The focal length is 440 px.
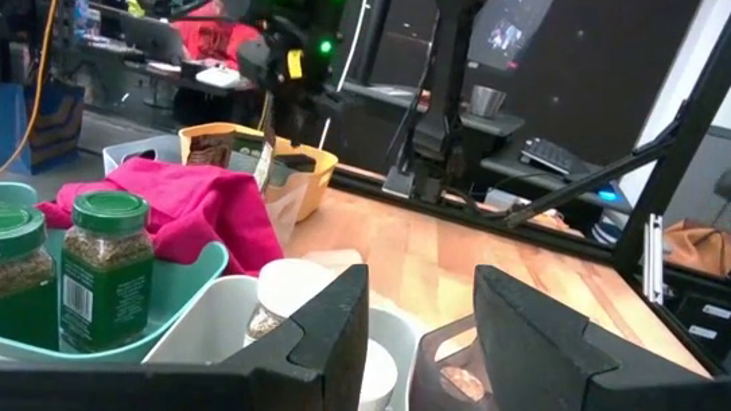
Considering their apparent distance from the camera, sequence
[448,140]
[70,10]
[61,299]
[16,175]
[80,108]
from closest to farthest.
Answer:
[61,299] < [448,140] < [70,10] < [16,175] < [80,108]

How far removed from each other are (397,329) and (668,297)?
736 mm

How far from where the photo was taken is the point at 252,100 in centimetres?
248.7

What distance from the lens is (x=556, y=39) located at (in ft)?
9.805

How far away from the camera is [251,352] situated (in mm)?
63

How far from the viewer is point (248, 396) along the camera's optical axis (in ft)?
0.116

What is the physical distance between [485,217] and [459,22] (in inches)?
13.64

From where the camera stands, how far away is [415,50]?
9.044 ft

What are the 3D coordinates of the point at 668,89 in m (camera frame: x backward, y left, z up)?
(-2.947, -2.077, 0.794)

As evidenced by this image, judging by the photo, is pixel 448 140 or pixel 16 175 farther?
pixel 16 175

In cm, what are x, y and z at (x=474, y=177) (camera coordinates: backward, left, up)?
(-113.9, -28.6, 7.4)

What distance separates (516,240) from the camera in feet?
2.635

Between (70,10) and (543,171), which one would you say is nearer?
(543,171)

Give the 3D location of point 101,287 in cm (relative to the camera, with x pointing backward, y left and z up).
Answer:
(-28.8, 17.5, -5.5)

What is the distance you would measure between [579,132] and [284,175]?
3.115 m

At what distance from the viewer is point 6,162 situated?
2.684m

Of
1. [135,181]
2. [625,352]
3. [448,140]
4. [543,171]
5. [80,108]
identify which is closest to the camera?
[625,352]

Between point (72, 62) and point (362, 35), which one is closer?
point (362, 35)

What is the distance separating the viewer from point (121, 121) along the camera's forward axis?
11.627 feet

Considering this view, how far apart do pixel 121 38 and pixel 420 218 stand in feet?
8.104

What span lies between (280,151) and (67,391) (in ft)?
2.187

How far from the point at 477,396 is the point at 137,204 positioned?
25.9 cm

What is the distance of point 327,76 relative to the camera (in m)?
0.493
